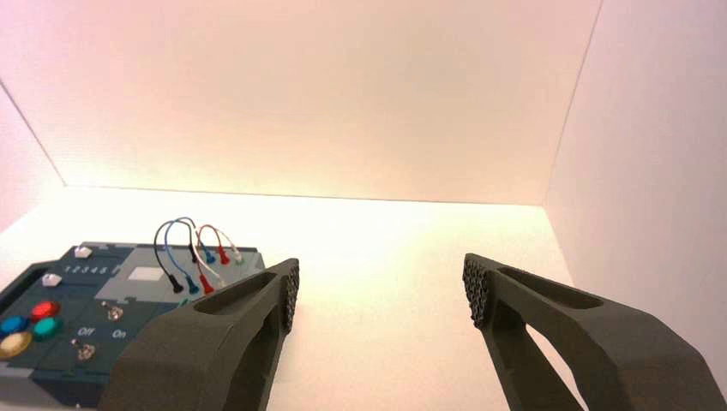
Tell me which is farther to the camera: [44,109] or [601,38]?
[44,109]

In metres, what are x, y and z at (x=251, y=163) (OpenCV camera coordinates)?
(-0.238, -0.085, 0.789)

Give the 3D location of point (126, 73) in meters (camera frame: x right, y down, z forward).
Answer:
(-0.458, -0.254, 0.703)

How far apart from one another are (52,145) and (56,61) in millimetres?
224

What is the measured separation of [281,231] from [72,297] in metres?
0.341

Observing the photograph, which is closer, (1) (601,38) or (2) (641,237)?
(2) (641,237)

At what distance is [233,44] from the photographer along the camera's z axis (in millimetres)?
643

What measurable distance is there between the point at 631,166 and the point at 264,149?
0.630 meters

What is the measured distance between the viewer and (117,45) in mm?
673

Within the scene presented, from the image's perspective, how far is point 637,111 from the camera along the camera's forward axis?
0.455 m

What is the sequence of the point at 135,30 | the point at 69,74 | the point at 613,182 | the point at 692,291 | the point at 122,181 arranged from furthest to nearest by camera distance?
the point at 122,181
the point at 69,74
the point at 135,30
the point at 613,182
the point at 692,291

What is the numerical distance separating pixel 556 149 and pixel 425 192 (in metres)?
0.260

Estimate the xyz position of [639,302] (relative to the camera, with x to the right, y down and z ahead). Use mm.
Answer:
(340, 122, 443)

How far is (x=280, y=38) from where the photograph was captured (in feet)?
2.056

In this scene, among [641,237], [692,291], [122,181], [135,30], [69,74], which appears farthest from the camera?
[122,181]

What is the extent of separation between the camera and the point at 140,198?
0.850 meters

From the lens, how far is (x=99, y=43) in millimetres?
675

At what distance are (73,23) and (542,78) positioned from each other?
0.839 m

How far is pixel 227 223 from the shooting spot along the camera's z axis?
76.0 centimetres

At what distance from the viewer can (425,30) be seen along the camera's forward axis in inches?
23.24

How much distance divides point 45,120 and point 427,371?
93.6 centimetres

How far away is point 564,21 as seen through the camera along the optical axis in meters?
0.557

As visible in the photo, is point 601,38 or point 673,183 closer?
point 673,183
